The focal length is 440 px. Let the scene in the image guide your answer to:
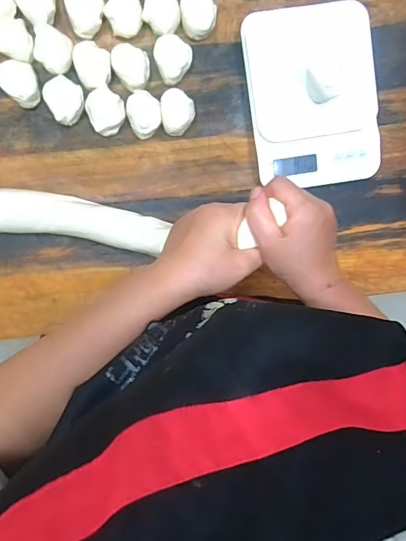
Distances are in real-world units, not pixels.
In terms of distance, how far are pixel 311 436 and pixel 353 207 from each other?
0.39m

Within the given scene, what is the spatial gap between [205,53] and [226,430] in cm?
45.3

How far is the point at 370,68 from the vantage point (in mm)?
480

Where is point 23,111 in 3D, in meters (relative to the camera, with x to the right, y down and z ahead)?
(-0.211, -0.188, 0.525)

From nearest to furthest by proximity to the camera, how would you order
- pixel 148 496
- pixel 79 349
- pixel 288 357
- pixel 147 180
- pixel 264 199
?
pixel 148 496, pixel 288 357, pixel 79 349, pixel 264 199, pixel 147 180

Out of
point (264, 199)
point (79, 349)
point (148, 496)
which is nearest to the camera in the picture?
point (148, 496)

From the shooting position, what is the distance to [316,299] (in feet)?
1.27

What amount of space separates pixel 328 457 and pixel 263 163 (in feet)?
1.21

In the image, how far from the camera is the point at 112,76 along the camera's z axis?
517 mm

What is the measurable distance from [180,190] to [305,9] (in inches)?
9.91

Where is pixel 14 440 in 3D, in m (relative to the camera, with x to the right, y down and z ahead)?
(-0.129, 0.116, 0.315)

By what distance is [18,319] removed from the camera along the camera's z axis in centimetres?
57.4

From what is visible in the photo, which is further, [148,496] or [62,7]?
[62,7]

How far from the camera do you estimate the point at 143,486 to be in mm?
191

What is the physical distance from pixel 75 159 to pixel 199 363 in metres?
0.37

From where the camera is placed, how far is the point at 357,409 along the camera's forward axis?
250mm

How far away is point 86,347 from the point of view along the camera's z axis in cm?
35.0

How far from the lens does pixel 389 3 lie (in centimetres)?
51.1

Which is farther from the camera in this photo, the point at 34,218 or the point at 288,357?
the point at 34,218

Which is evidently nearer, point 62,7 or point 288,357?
point 288,357

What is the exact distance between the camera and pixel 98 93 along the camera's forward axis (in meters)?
0.50

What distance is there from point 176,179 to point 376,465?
40.7 cm

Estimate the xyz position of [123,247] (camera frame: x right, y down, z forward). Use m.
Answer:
(-0.088, -0.027, 0.497)
